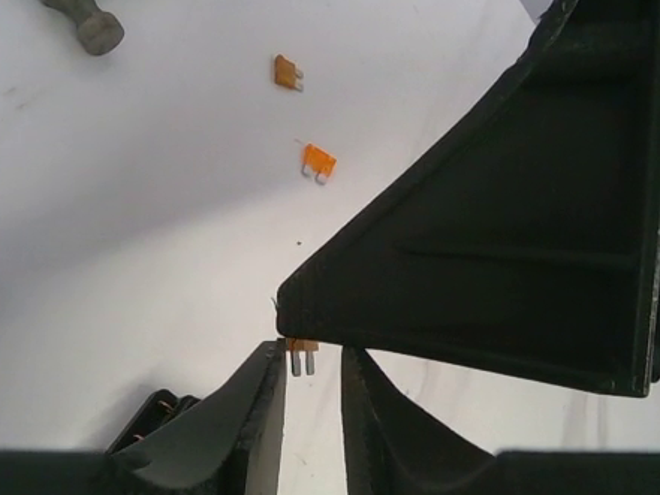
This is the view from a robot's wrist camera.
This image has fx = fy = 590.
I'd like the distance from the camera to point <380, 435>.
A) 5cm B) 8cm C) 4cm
B
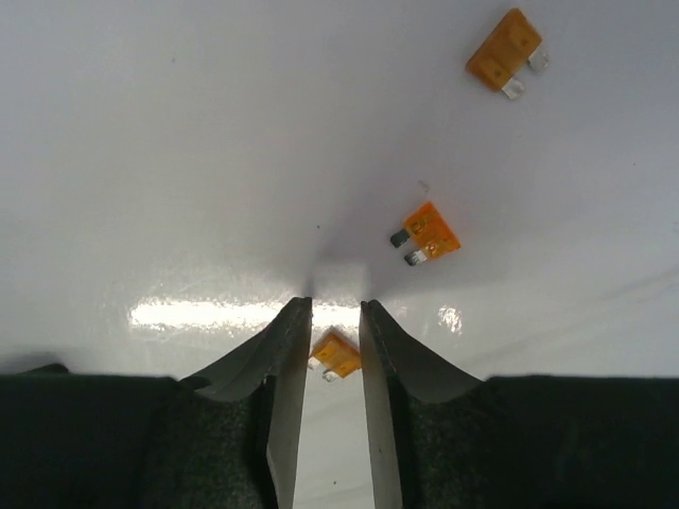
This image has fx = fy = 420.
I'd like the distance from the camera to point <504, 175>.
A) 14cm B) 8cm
A
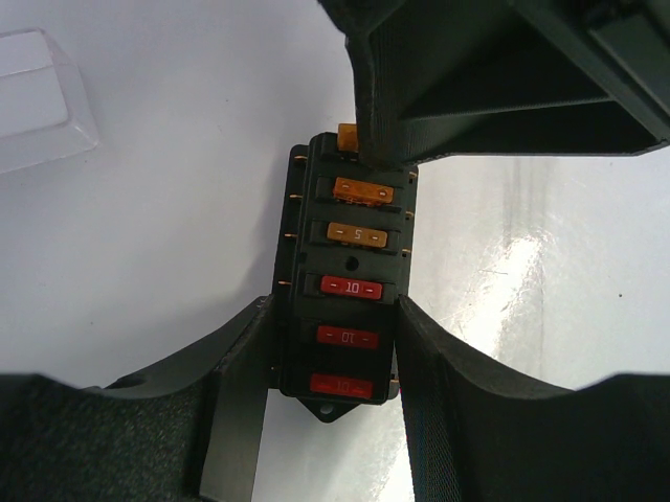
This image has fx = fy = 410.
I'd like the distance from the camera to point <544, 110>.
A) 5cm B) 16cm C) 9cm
C
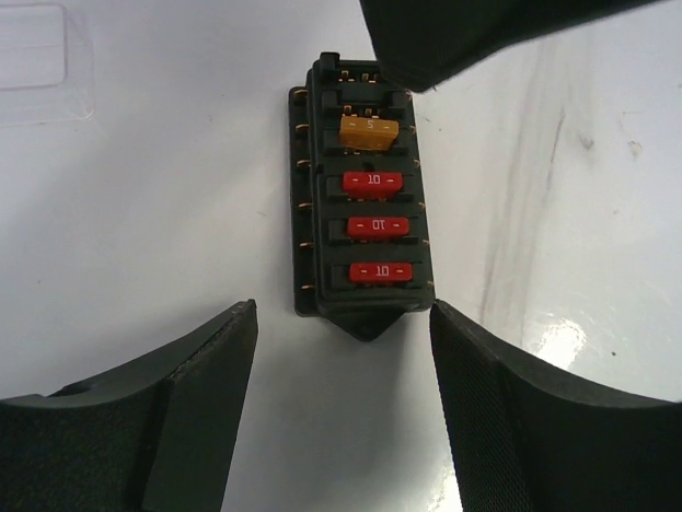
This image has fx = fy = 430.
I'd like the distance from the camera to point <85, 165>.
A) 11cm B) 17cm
B
